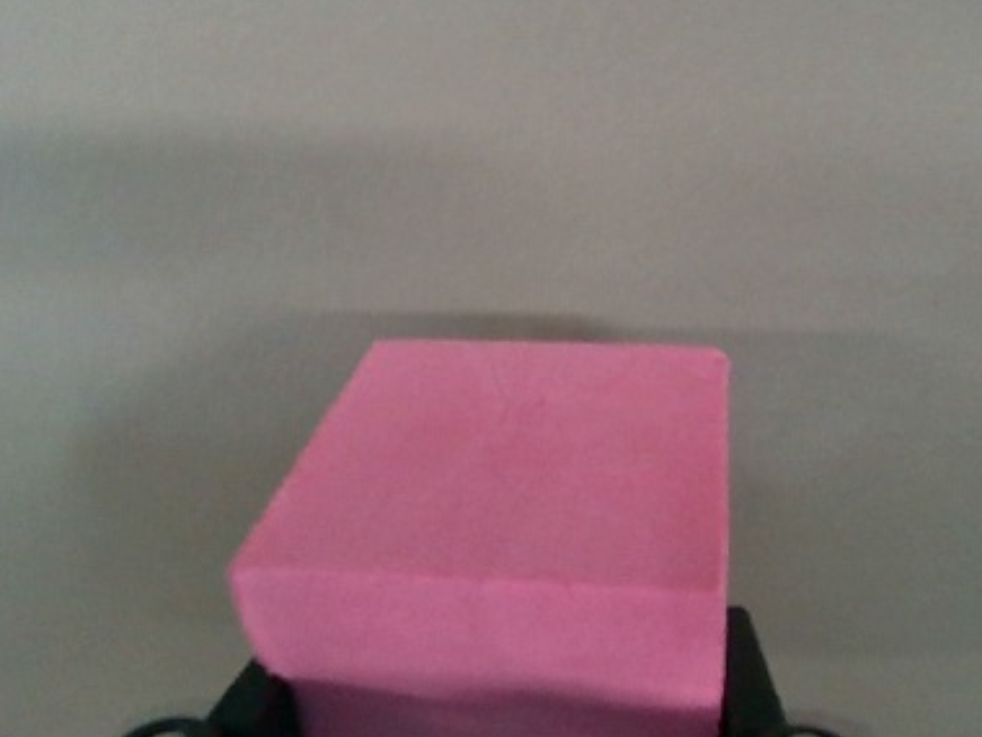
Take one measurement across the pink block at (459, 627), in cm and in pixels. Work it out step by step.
True span: about 5.8 cm
Edges: (243, 625), (721, 630)
Span in pixels = sqrt((721 - 243)^2 + (630 - 625)^2) = 478 px
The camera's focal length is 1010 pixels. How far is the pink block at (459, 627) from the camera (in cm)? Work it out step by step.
Depth = focal length * true span / span in pixels = 1010 * 5.8 / 478 = 12.3 cm
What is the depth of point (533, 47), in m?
0.200
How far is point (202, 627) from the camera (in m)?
0.253
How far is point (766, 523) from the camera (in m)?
0.235
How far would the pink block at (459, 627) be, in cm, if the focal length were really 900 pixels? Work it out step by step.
Depth = focal length * true span / span in pixels = 900 * 5.8 / 478 = 10.9 cm
